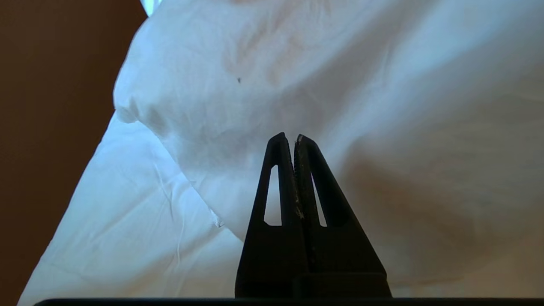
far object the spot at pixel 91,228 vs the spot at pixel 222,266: the spot at pixel 91,228
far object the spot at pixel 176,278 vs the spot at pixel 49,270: the spot at pixel 49,270
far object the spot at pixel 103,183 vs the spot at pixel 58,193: the spot at pixel 58,193
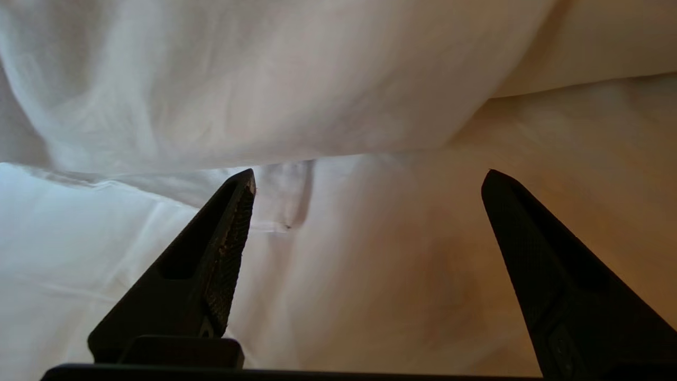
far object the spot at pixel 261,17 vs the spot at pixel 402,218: the spot at pixel 402,218
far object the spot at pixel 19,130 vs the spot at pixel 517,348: the spot at pixel 19,130
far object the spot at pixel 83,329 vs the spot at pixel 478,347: the spot at pixel 83,329
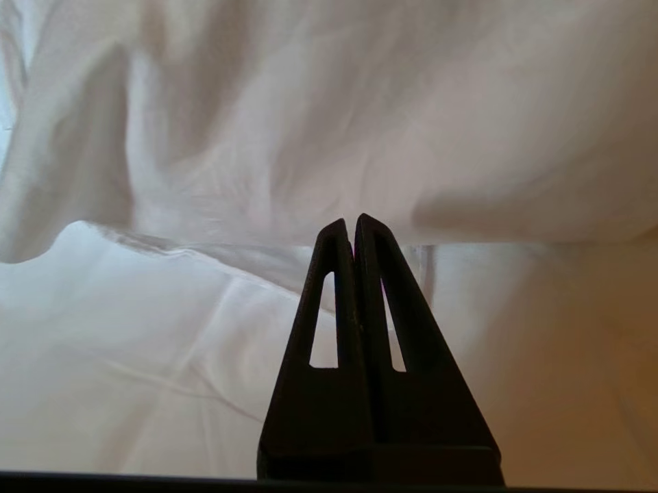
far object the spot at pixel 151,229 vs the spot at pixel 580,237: the spot at pixel 151,229
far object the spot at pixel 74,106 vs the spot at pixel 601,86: the spot at pixel 74,106
